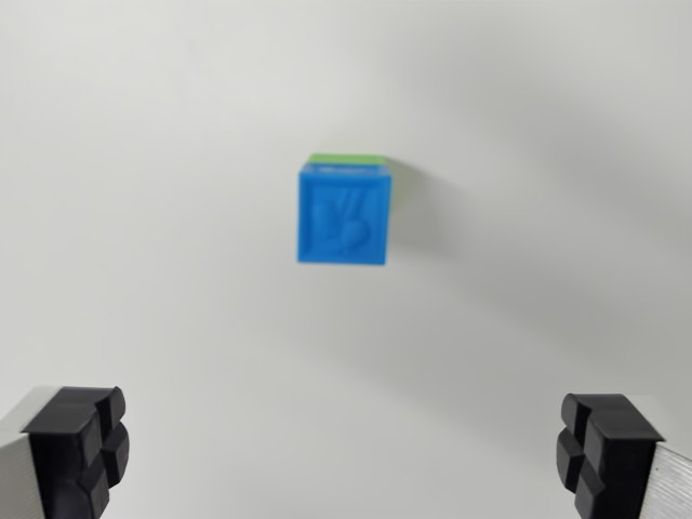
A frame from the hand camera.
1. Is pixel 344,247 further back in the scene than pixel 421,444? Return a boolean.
false
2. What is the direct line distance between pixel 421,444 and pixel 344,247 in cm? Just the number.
23.9
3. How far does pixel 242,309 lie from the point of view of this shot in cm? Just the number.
44.3
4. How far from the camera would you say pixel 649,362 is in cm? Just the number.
45.6
